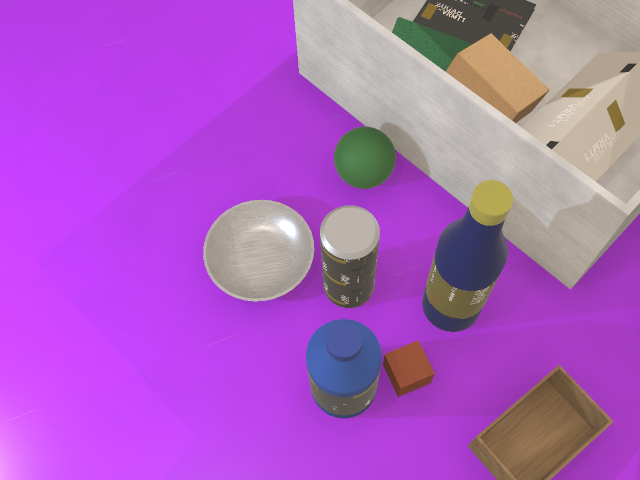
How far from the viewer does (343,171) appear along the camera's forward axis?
779mm

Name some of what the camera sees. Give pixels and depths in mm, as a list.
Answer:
- bottle [343, 367]: 602 mm
- ball [364, 157]: 763 mm

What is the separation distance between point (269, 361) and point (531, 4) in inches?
21.33

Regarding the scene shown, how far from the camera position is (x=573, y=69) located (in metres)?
0.88

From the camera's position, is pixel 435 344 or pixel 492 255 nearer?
pixel 492 255

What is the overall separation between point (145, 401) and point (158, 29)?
1.531 ft

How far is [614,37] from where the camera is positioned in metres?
0.88

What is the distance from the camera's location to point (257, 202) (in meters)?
0.79

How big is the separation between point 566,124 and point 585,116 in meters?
0.02

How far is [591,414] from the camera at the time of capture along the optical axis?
681mm

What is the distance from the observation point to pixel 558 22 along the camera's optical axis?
90.5cm

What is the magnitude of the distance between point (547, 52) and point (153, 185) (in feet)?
1.61

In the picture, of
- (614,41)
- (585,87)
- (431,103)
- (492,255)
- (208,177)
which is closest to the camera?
(492,255)

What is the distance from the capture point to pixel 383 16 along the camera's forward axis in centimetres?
91.7

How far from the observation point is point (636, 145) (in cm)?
82.9

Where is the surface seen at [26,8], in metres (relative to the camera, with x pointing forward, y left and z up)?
(0.943, 0.375, 0.296)

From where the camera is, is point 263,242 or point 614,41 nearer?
point 263,242

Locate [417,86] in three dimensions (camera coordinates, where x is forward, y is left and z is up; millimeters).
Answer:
(712, -94, 148)
